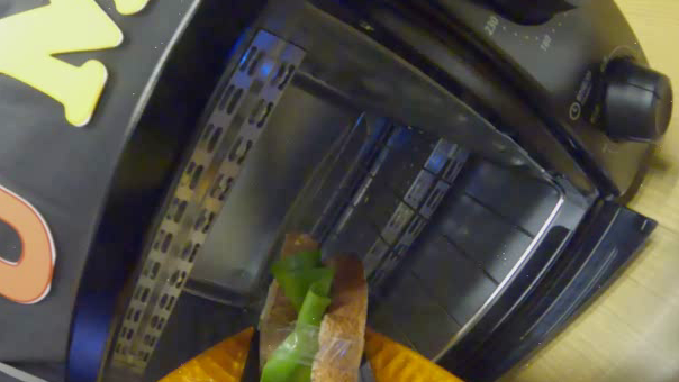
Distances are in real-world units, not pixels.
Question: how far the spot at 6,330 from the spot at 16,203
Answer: 45.7 centimeters

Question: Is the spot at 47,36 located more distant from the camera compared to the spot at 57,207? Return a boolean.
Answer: false

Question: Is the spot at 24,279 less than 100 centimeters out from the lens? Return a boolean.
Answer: true

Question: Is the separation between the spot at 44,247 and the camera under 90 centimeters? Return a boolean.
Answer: true

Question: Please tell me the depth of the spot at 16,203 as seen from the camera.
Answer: 47.4 centimeters

